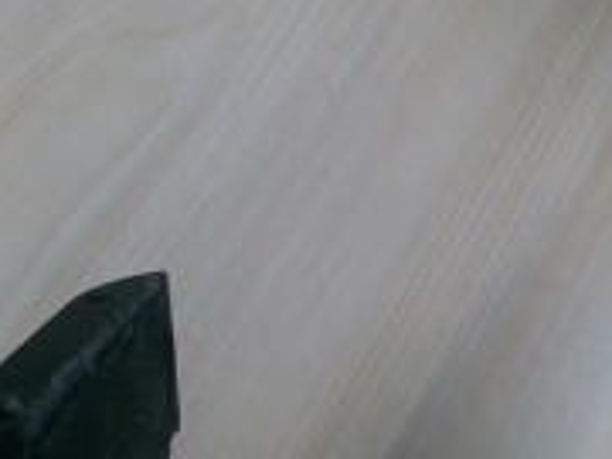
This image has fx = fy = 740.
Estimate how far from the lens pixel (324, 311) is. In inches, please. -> 6.3
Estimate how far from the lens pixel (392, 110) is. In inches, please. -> 7.2
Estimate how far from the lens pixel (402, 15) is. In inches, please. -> 7.8
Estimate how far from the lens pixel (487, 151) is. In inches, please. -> 7.0
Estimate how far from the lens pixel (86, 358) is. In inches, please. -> 3.0
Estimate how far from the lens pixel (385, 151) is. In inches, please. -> 7.0
